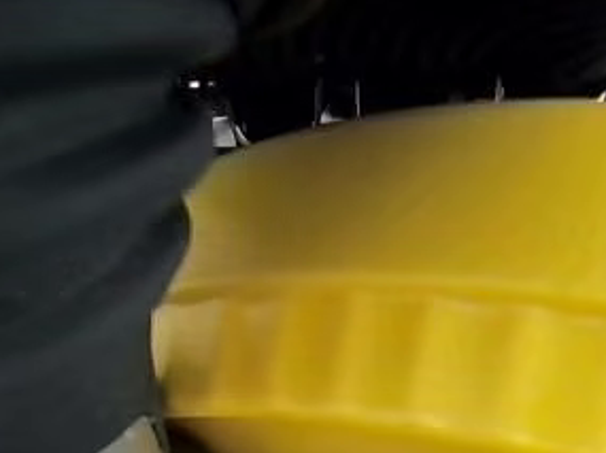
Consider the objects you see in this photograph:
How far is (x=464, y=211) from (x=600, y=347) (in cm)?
2.4

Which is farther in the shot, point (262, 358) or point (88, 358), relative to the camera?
point (262, 358)

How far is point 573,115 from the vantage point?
0.089 meters

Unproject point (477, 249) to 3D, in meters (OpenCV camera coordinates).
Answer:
(0.022, 0.003, 0.084)

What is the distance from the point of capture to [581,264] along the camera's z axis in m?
0.078

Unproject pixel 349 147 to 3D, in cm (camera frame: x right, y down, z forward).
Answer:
(0.7, -1.1, 10.2)

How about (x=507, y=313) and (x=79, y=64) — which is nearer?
(x=79, y=64)

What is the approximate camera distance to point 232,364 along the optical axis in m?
0.096

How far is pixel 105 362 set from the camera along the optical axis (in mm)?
71

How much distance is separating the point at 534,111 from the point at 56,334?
0.065 metres

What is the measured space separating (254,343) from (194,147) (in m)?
0.037

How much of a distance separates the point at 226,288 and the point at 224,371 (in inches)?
0.49

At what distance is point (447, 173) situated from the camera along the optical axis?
0.091 meters

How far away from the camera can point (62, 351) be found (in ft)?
0.215

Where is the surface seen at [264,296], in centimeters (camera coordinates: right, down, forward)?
(-0.6, 1.0, 9.8)

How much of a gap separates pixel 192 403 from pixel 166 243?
1.37 inches

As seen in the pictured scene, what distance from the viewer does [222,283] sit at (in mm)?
102

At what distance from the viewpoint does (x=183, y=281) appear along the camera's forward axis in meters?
0.104

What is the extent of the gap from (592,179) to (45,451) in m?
0.071

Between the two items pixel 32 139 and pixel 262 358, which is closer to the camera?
pixel 32 139

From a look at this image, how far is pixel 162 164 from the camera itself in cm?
6.4
